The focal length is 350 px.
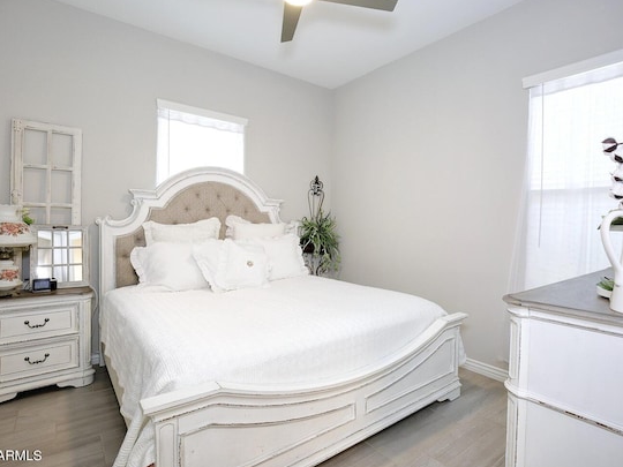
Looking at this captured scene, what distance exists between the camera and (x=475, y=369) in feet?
9.21

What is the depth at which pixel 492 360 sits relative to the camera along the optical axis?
270 centimetres

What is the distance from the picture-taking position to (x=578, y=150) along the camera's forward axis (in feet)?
7.24

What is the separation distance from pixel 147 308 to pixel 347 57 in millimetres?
2890

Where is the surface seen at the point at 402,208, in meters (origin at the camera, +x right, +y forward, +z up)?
(0.90, 3.41, 0.25)

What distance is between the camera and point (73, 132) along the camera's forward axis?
277cm

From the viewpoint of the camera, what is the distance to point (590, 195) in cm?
214

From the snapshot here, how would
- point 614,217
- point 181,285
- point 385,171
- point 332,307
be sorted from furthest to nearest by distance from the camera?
point 385,171 > point 181,285 > point 332,307 > point 614,217

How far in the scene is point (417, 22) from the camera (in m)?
2.80

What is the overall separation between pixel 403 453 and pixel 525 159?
83.2 inches

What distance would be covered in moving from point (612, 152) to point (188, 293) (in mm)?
2405

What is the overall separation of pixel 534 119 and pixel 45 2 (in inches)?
145

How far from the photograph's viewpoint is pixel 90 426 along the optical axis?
2.06 m

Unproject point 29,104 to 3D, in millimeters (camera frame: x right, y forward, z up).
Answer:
(-2049, 2640, 943)

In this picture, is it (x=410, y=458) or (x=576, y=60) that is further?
(x=576, y=60)

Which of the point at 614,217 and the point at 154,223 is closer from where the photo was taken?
the point at 614,217

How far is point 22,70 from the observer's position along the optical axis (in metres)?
2.61

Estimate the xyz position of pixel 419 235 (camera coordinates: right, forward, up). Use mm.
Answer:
(1023, 3246, -21)

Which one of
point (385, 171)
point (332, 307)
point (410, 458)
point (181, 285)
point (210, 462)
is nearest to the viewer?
point (210, 462)

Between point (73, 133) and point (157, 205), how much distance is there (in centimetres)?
80

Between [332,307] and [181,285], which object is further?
[181,285]

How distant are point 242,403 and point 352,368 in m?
0.62

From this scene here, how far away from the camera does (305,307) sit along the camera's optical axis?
6.94 ft
